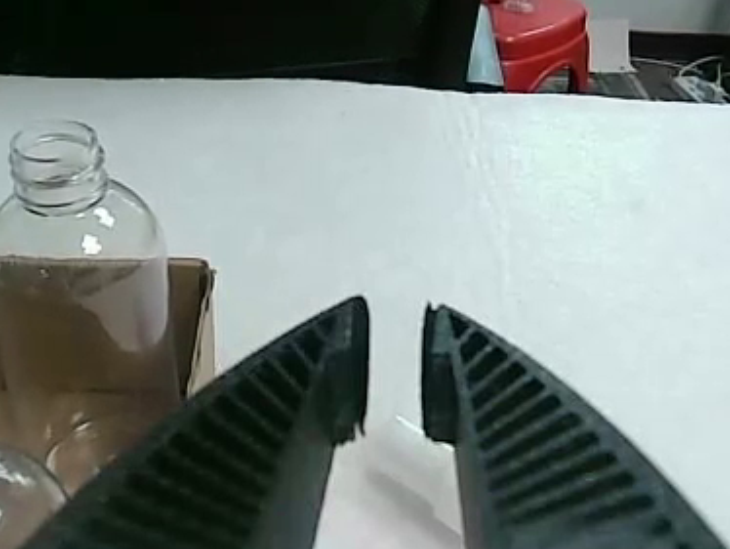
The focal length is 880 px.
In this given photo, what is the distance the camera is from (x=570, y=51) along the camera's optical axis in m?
1.631

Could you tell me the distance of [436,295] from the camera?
1.147 feet

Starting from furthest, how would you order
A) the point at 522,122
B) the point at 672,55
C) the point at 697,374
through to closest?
the point at 672,55 > the point at 522,122 > the point at 697,374

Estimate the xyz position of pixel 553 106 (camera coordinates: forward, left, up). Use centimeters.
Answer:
(47.8, -10.4, 9.3)

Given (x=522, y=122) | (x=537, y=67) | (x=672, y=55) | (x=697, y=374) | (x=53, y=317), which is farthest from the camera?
(x=672, y=55)

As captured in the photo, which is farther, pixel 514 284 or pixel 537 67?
pixel 537 67

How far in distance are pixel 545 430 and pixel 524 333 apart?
0.239 m

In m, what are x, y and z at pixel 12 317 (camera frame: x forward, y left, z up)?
(0.222, 0.086, -0.010)

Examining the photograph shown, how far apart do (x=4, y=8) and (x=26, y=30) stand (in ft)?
0.067

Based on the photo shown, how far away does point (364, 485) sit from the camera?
0.277 meters

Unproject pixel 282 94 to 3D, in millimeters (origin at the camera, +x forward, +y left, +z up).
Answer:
(461, 44, 95)

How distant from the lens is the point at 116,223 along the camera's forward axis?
0.215 meters

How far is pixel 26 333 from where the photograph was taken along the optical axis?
0.739ft

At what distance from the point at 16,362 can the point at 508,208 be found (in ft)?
0.762

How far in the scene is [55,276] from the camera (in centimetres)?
21.2

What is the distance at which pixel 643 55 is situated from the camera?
7.515 ft

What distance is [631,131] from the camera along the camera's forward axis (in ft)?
1.522

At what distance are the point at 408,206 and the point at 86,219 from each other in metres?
0.204

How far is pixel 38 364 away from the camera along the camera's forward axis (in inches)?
9.27

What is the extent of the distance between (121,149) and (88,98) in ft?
0.163

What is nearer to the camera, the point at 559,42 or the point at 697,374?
the point at 697,374

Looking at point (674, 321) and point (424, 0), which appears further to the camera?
point (424, 0)

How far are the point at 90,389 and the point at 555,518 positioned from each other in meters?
0.182
